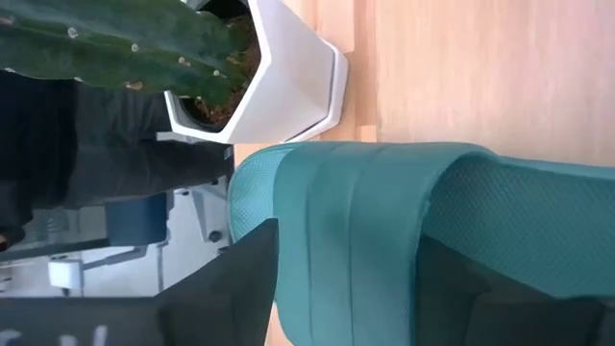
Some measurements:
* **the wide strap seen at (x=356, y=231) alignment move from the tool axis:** 7 millimeters right, then 0 millimeters down.
